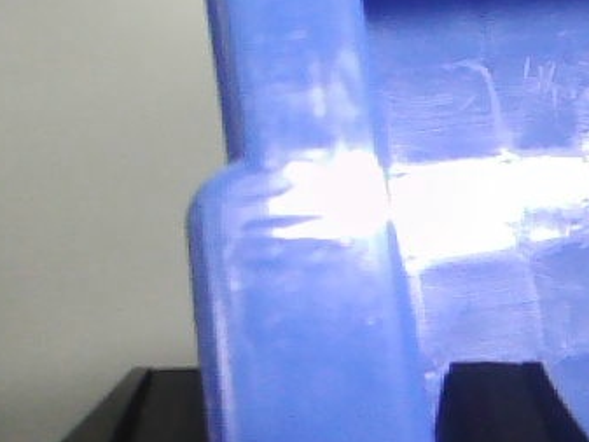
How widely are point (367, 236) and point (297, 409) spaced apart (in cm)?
1.8

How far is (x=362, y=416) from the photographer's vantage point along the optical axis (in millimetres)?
83

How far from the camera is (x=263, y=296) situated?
0.09 meters

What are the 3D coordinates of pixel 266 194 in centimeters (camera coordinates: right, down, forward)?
(-0.3, -0.3, 8.9)

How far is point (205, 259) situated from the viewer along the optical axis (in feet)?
0.29

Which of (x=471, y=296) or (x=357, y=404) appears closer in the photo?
(x=357, y=404)

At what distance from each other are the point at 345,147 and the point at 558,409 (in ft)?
0.12

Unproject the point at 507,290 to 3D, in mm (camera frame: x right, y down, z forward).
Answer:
(67, 22, 270)

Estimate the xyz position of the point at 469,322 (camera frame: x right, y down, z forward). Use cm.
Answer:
(5.4, 3.1, 26.8)

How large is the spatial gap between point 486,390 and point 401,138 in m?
0.18

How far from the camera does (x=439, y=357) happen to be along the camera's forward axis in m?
0.27

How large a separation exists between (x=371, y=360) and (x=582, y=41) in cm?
23.3

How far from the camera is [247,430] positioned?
0.273ft

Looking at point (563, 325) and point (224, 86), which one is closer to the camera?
point (224, 86)

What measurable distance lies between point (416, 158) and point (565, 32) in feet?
0.23

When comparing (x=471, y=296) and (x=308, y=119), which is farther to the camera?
(x=471, y=296)

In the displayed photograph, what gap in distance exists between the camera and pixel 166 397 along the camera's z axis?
0.332 feet

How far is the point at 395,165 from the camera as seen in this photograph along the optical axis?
10.93 inches

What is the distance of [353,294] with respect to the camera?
0.09m

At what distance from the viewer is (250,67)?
93 millimetres

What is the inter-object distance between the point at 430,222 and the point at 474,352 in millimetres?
42
